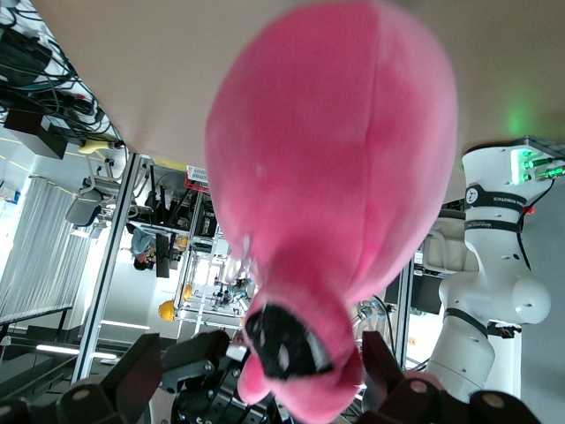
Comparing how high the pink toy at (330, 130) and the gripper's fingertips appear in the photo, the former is higher.
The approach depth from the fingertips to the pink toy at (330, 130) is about 9.1 centimetres.
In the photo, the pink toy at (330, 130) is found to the right of the gripper.
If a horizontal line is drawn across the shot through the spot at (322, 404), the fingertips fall above it.
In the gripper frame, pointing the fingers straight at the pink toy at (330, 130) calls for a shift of 4.4 centimetres right and 10.9 centimetres up.
